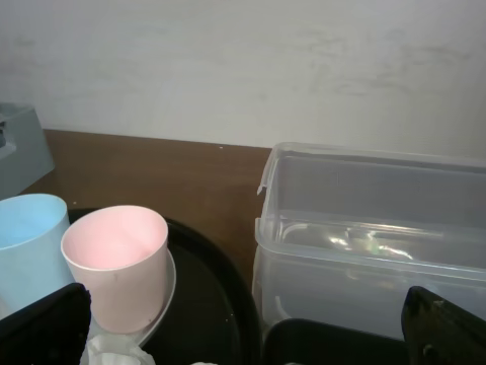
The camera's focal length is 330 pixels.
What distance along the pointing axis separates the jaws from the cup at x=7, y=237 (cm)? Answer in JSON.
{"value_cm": 16.4}
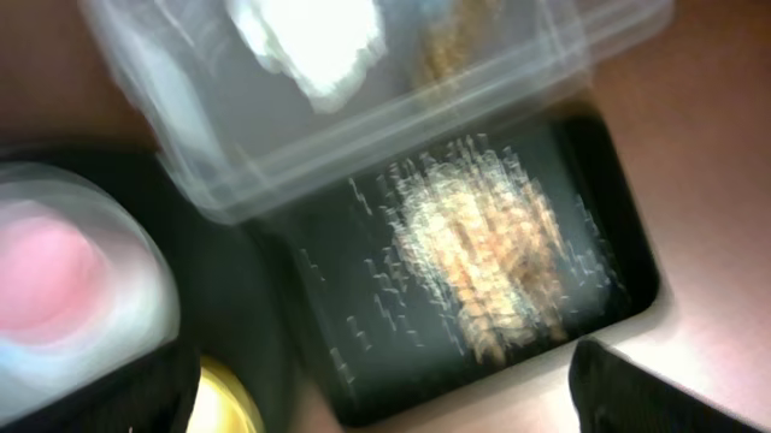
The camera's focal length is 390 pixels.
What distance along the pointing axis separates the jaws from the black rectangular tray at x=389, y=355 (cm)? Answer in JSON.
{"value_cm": 17.5}
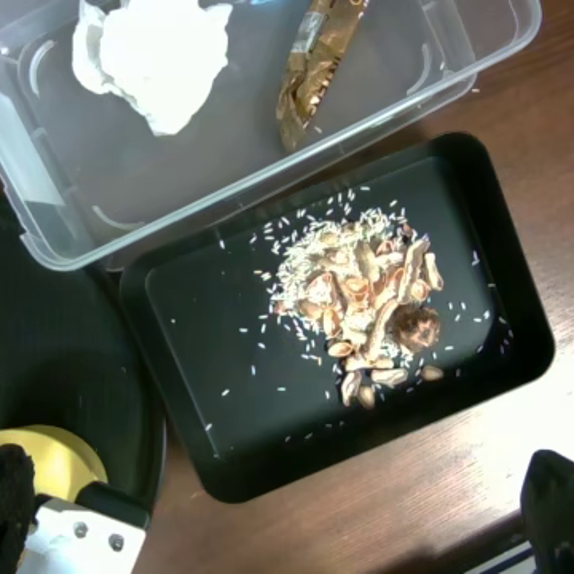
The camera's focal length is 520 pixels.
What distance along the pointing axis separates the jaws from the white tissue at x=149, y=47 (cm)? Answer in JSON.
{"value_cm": 27.3}
